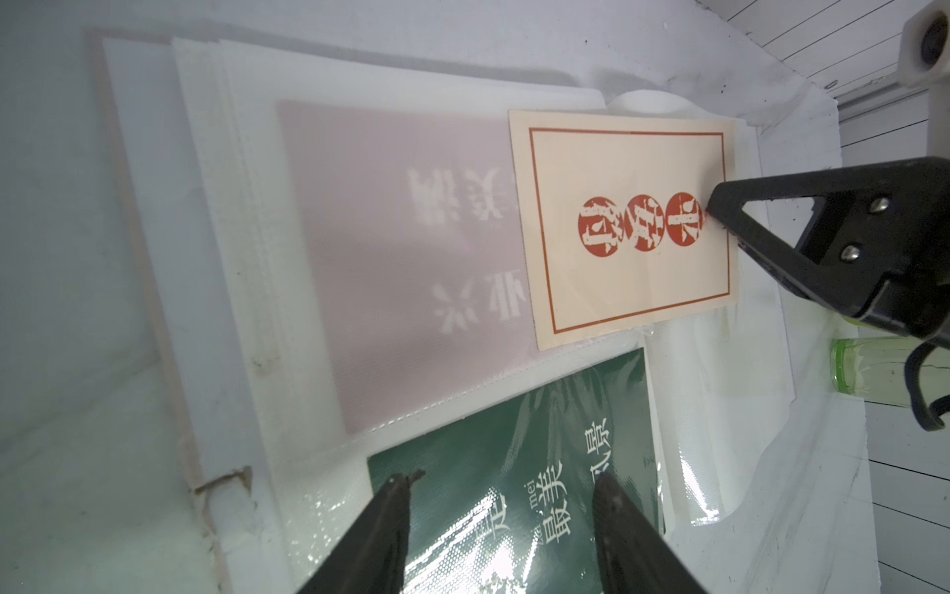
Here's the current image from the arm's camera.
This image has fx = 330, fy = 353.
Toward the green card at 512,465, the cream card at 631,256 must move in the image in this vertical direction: down.
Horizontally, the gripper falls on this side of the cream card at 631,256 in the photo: left
